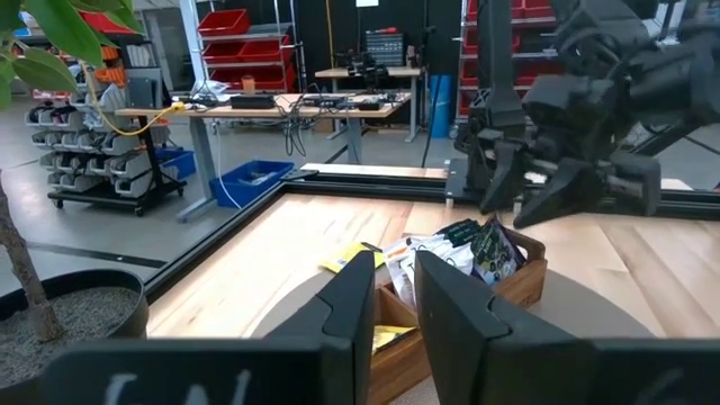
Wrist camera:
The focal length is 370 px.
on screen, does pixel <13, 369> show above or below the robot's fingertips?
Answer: Pixel <13, 369> appears below the robot's fingertips in the camera image.
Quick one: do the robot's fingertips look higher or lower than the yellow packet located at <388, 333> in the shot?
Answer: The robot's fingertips are higher in the shot.
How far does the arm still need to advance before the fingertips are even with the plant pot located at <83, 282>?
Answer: Projected onto the approach axis, the distance from the fingertips to the plant pot comes to 6.3in.
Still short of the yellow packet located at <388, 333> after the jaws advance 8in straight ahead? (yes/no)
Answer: No
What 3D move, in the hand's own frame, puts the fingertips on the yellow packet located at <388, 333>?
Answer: Measured from the fingertips in the tool frame, the yellow packet located at <388, 333> lies 0.4in to the right, 5.7in down and 5.9in forward.
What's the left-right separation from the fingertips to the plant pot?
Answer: For the fingers to line up with the plant pot, the hand should shift 9.5in to the left.
